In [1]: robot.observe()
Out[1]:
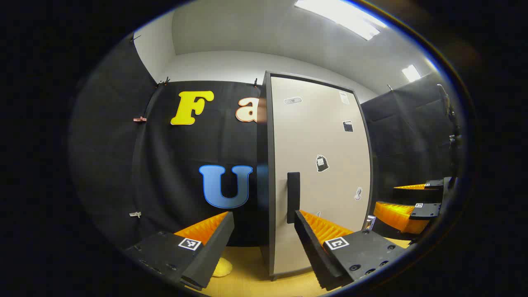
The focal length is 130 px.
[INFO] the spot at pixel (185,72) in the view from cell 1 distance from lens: 87.8 centimetres
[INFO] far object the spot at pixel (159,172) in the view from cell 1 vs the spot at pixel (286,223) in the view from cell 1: the spot at pixel (159,172) in the view from cell 1
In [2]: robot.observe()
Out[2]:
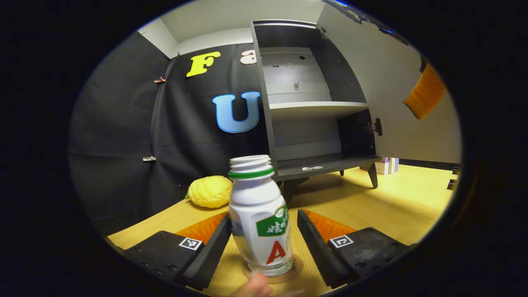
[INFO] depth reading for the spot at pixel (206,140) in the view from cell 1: 78.5 centimetres
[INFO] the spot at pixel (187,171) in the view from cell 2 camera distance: 79.4 centimetres
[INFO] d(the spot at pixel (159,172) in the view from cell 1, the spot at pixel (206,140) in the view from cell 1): 41.2 centimetres
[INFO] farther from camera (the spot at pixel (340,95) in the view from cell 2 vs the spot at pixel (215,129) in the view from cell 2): the spot at pixel (215,129) in the view from cell 2
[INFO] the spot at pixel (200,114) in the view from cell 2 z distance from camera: 79.2 centimetres
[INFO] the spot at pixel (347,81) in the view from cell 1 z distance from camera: 153.2 centimetres
